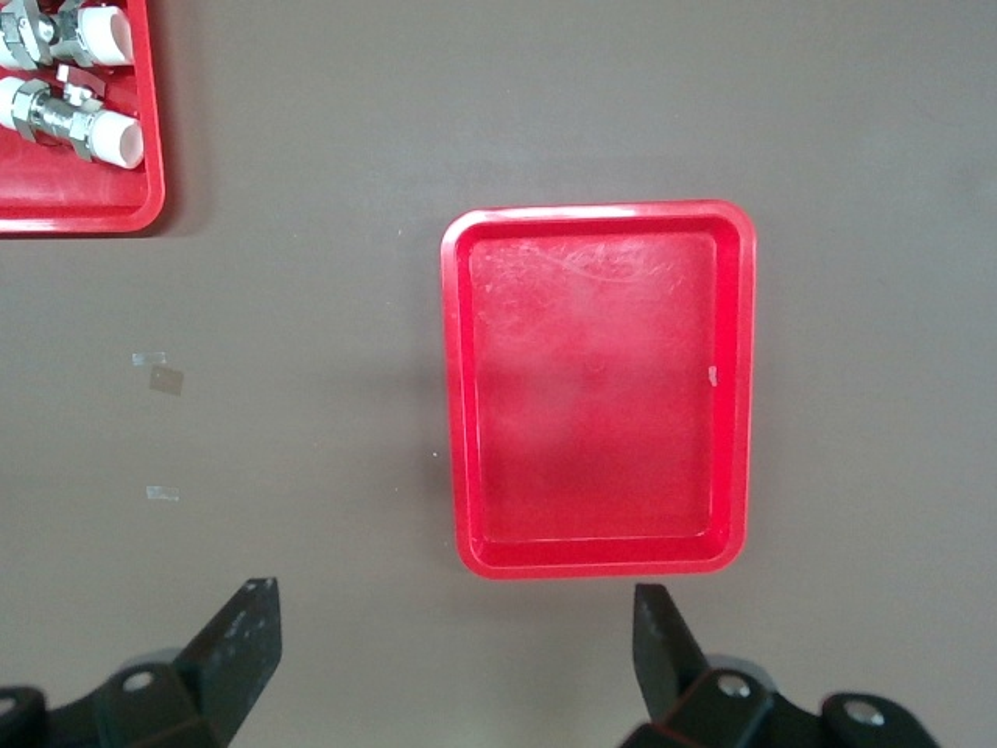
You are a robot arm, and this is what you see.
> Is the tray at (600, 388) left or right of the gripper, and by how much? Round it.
right 0.10 m
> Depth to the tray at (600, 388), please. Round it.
0.55 m
